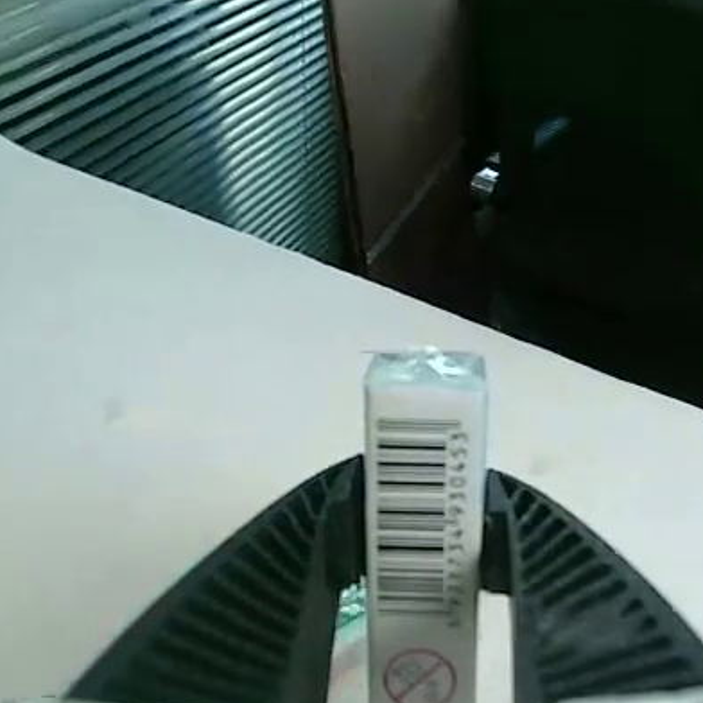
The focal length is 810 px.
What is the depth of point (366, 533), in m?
0.13
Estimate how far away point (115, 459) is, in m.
0.49
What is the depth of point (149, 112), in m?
0.91
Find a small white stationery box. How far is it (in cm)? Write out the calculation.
Pixel: (425, 463)
Opposite edges: (366, 565), (479, 565)
Size in the image = 479 - 366 = 113 px
Real size ≈ 1.8 cm
Distance from the camera = focal length · real size / size in the image = 810 · 1.8 / 113 = 12.9 cm
